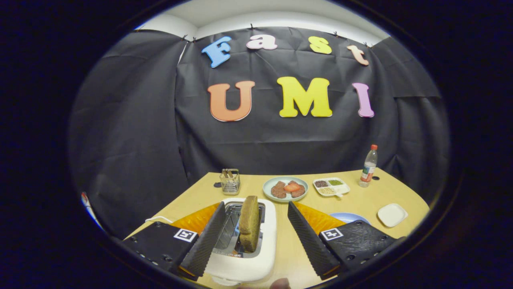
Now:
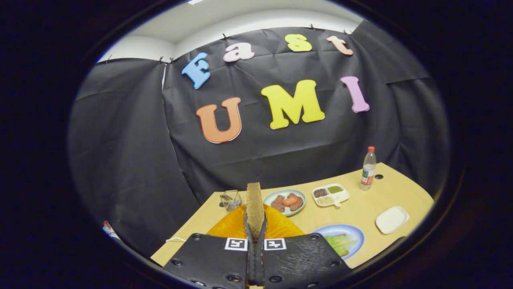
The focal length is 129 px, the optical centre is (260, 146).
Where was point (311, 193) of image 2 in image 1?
[312, 183]
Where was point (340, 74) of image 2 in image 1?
[352, 80]
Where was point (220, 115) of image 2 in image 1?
[232, 95]
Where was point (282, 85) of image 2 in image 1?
[298, 78]
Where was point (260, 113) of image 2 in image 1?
[272, 100]
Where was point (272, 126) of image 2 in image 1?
[281, 113]
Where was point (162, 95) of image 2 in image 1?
[177, 69]
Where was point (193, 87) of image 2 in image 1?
[210, 66]
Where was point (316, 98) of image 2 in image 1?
[327, 96]
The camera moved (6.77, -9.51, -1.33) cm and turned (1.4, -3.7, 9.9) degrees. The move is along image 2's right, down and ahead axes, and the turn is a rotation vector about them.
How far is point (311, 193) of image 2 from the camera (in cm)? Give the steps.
Match in image 1: (312, 183)
Lens distortion: too large to triangulate
Depth ≈ 57.7 cm
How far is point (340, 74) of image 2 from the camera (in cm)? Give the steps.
Match in image 1: (352, 80)
Lens distortion: too large to triangulate
Depth ≈ 64.3 cm
